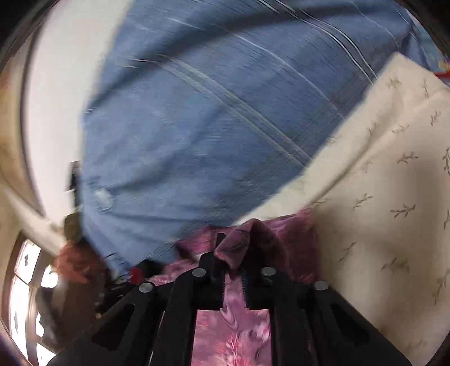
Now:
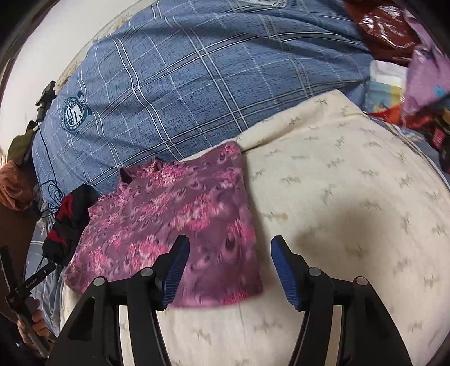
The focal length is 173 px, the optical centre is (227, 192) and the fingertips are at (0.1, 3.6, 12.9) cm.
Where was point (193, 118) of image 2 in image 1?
[233, 173]
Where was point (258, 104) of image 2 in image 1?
[314, 121]
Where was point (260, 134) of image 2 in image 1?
[333, 168]
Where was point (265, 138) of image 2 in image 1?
[340, 172]
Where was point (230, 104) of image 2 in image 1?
[274, 137]
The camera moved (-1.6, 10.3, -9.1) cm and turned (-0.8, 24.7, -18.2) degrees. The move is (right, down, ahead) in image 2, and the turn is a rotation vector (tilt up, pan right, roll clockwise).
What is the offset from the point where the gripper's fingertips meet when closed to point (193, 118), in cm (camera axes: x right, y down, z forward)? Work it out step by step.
In image 1: (233, 173)
Lens distortion: too large to triangulate
Depth by eye ~ 31.5 cm
Right of the camera ~ -6.8 cm
Down from the camera ~ -14.5 cm
Offset = (right, down, depth) - fingertips = (-6.8, -14.5, 31.5) - (0.1, 3.6, 12.9) = (-6.9, -18.1, 18.6) cm
Between the fingers? no
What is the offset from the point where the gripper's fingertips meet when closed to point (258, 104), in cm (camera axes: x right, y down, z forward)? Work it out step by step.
In image 1: (314, 121)
Lens distortion: too large to triangulate
Depth by eye ~ 29.2 cm
Right of the camera ~ 5.8 cm
Down from the camera ~ -16.5 cm
Offset = (right, down, depth) - fingertips = (5.8, -16.5, 29.2) - (0.1, 3.6, 12.9) = (5.7, -20.1, 16.3) cm
Between the fingers? no
